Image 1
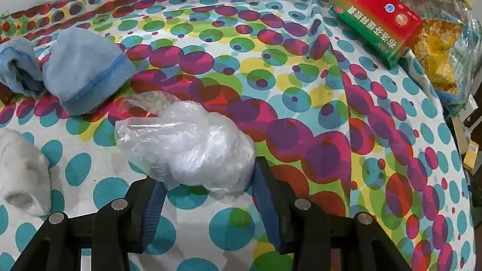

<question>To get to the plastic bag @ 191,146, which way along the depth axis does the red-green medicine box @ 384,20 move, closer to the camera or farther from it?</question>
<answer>closer</answer>
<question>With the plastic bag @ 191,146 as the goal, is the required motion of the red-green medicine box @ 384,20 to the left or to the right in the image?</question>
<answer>left</answer>
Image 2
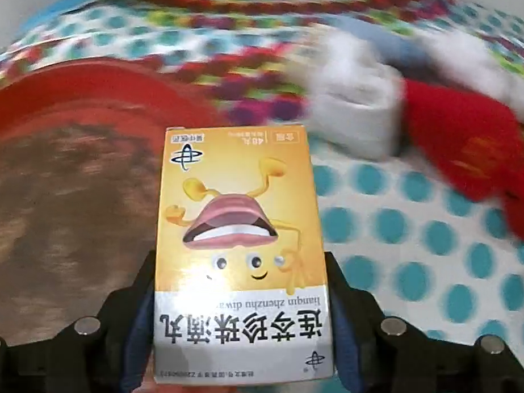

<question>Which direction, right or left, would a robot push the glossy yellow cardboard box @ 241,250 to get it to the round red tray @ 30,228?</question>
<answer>left</answer>
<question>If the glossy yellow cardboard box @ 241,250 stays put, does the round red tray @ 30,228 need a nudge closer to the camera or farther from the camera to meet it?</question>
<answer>closer</answer>
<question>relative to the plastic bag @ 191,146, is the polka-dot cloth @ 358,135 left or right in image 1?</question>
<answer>right</answer>
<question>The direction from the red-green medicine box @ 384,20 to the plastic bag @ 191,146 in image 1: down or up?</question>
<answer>down</answer>
